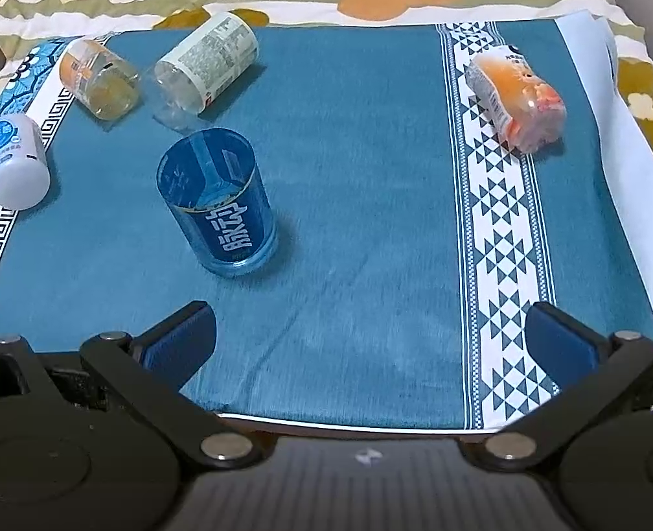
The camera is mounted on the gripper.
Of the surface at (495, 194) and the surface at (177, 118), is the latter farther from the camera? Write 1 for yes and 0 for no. 1
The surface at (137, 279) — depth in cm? 35.3 cm.
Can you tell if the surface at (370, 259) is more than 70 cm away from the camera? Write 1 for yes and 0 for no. 0
